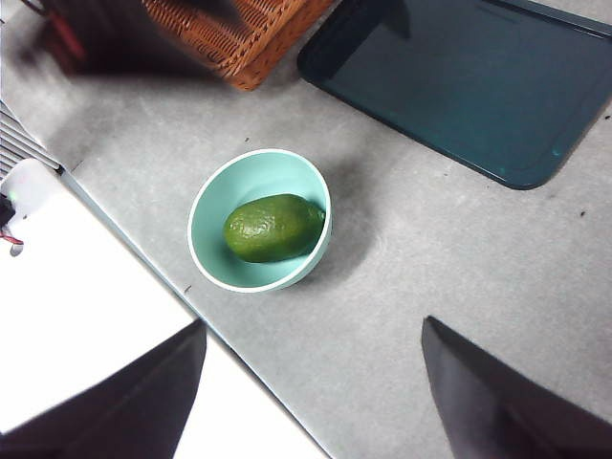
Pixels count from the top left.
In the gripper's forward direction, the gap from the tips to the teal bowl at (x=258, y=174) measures 10 in.
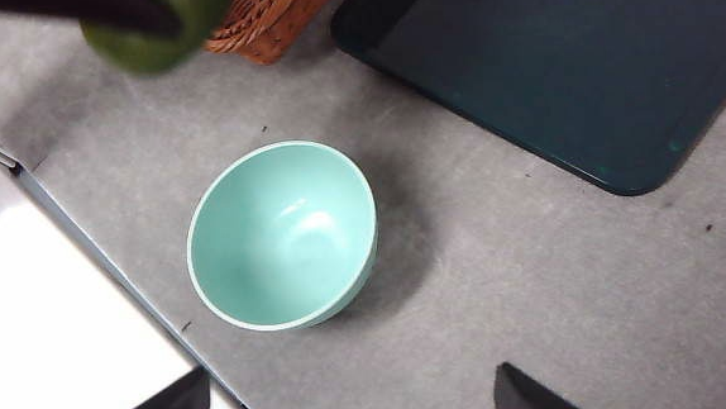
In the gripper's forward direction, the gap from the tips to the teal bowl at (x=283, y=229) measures 10 in.
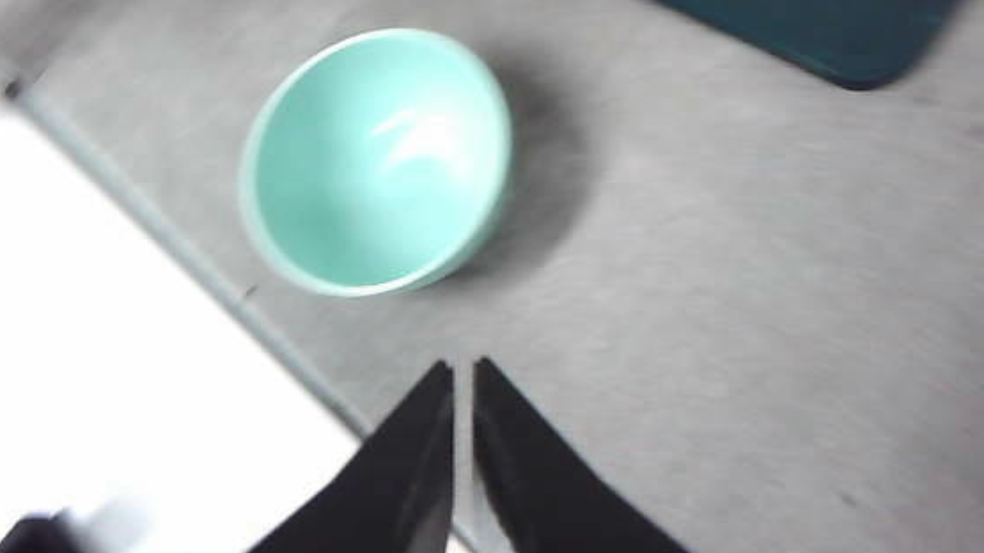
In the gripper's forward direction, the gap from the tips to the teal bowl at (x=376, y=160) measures 11 in.
